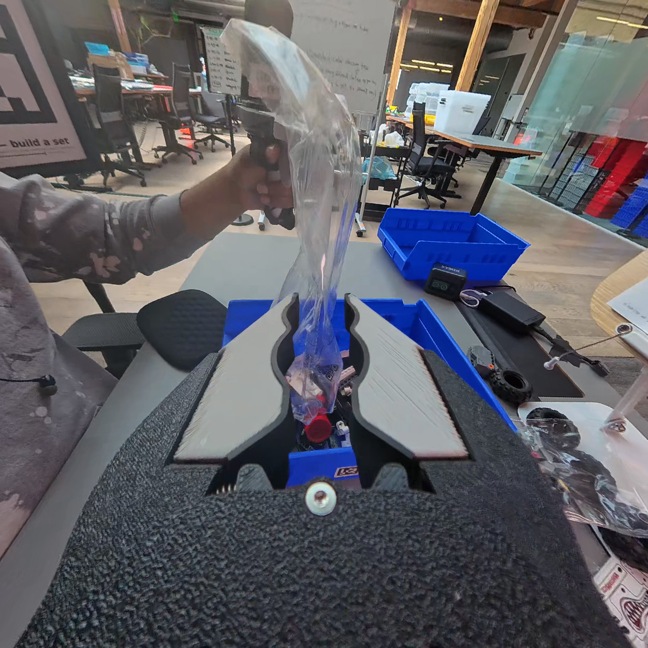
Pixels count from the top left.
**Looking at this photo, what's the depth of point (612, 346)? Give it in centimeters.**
~162.3 centimeters

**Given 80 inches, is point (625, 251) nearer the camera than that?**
No

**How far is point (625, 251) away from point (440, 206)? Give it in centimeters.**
~199.7 centimeters

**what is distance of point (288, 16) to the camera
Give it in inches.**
~10.4 inches

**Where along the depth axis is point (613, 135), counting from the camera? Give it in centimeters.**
~348.0 centimeters

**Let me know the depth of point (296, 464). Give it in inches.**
~8.8 inches

